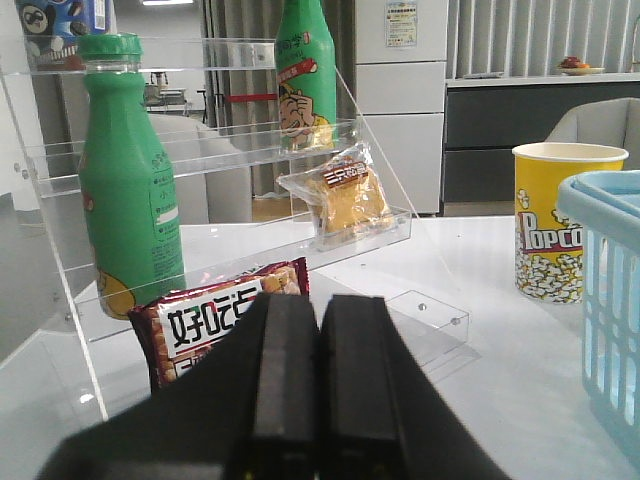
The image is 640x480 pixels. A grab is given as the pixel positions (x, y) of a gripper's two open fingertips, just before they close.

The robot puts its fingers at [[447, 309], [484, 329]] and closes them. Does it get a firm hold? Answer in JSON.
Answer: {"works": false, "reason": "slips"}

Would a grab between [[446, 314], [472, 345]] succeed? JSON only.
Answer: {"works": true}

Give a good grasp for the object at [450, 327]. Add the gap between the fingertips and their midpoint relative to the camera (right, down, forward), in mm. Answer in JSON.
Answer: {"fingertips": [[440, 319], [478, 340]], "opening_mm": 55, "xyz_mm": [148, 120, 530]}

